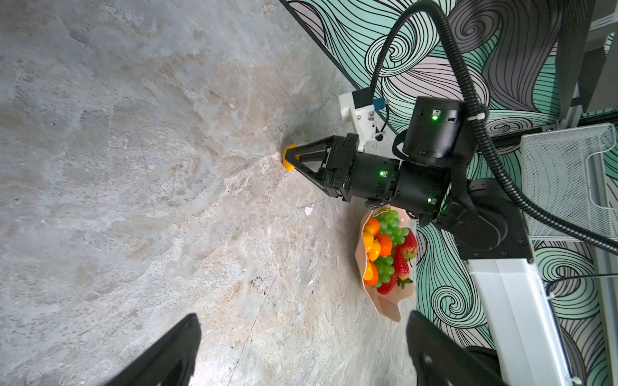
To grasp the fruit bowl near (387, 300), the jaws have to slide right.
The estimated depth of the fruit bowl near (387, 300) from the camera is 46 cm.
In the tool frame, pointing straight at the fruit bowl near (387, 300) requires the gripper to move down.
